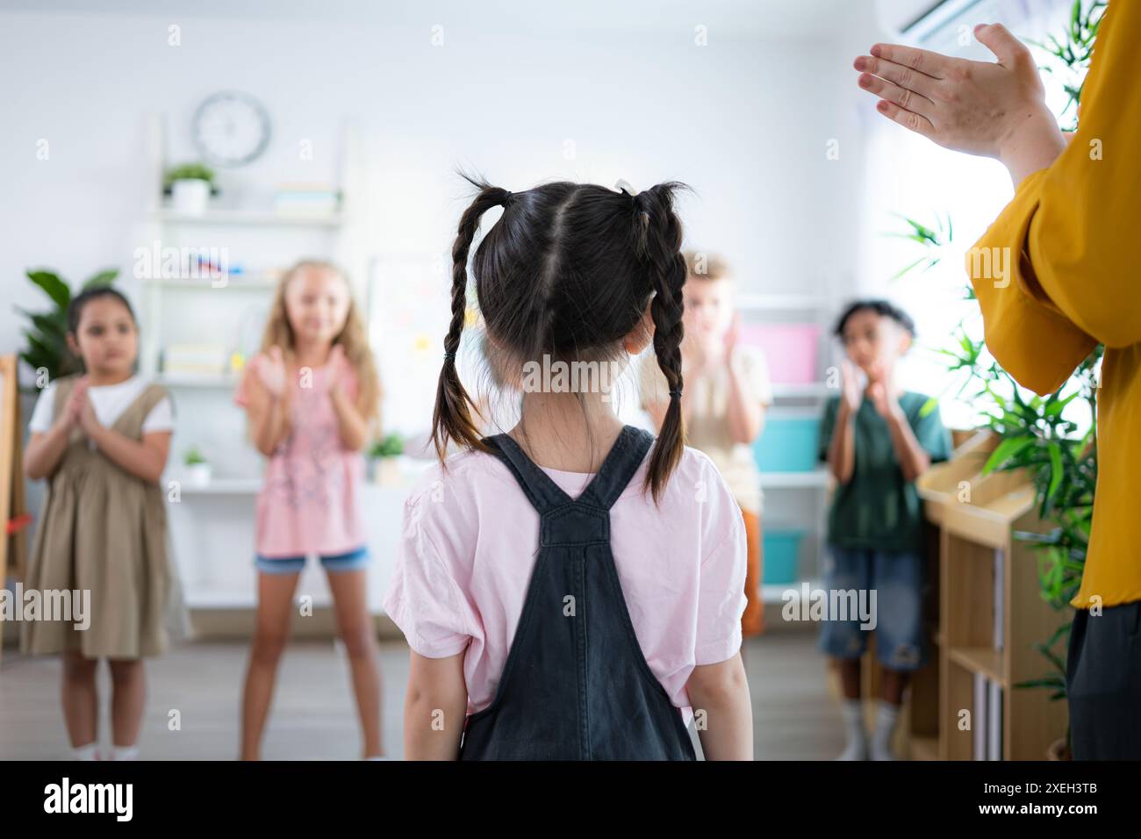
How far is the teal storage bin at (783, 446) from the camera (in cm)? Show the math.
Edge pixels: (754, 444), (819, 444)
Actual span ≈ 28.3 cm
Span in pixels = 819 - 754 = 65 px
Focal length ≈ 890 px
Depth = focal length · actual span / span in pixels = 890 · 28.3 / 65 = 387.5 cm
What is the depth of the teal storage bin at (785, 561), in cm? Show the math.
Edge pixels: (782, 531), (782, 585)
Actual span ≈ 23.1 cm
Span in pixels = 585 - 531 = 54 px
Depth = focal length · actual span / span in pixels = 890 · 23.1 / 54 = 380.7 cm
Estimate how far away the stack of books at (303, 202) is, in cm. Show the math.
Edge pixels: (274, 200), (342, 204)
Actual span ≈ 29.8 cm
Span in pixels = √((342 - 274)² + (204 - 200)²) = 68 px
Depth = focal length · actual span / span in pixels = 890 · 29.8 / 68 = 390.0 cm
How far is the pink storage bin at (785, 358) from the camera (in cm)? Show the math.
Edge pixels: (742, 337), (819, 337)
Actual span ≈ 34.2 cm
Span in pixels = 819 - 742 = 77 px
Depth = focal length · actual span / span in pixels = 890 · 34.2 / 77 = 395.3 cm
